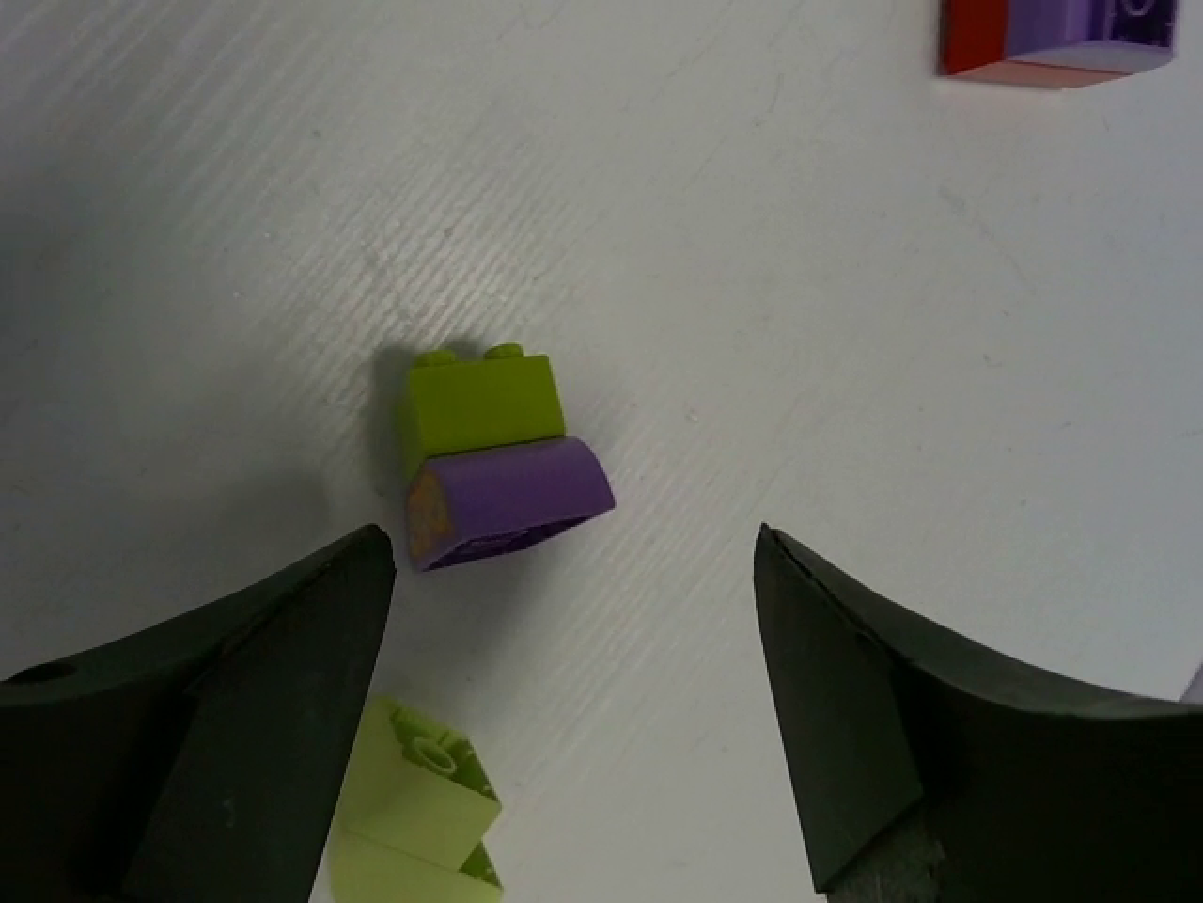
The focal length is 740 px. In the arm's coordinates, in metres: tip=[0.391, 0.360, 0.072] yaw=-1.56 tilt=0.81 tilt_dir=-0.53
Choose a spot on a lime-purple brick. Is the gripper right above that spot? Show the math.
Lime-purple brick: at (493, 463)
Spot straight below the gripper: (554, 534)
Offset right in the picture ≈ -0.013 m
Offset up in the picture ≈ 0.017 m
Picture right, in the arm's axes = (cos(yaw), sin(yaw)) = (cos(-1.56), sin(-1.56)) = (0.011, -1.000)
Picture up, in the arm's axes = (-sin(yaw), cos(yaw)) = (1.000, 0.011)
Move = offset right * picture right + offset up * picture up = -0.013 * (0.011, -1.000) + 0.017 * (1.000, 0.011) = (0.017, 0.013) m
Target = tip + move = (0.391, 0.360) + (0.017, 0.013) = (0.408, 0.373) m
Distance to move = sqrt(0.017^2 + 0.013^2) = 0.021 m
Lined up (within 0.02 m)? 0.021 >= 0.02, so no
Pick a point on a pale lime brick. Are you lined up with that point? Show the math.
Pale lime brick: at (421, 821)
Spot straight below the gripper: (554, 534)
Offset right in the picture ≈ -0.028 m
Offset up in the picture ≈ -0.070 m
Picture right, in the arm's axes = (cos(yaw), sin(yaw)) = (cos(-1.56), sin(-1.56)) = (0.011, -1.000)
Picture up, in the arm's axes = (-sin(yaw), cos(yaw)) = (1.000, 0.011)
Move = offset right * picture right + offset up * picture up = -0.028 * (0.011, -1.000) + (-0.070) * (1.000, 0.011) = (-0.070, 0.027) m
Target = tip + move = (0.391, 0.360) + (-0.070, 0.027) = (0.321, 0.387) m
Distance to move = sqrt((-0.070)^2 + 0.027^2) = 0.075 m
Lined up (within 0.02 m)? 0.075 >= 0.02, so no
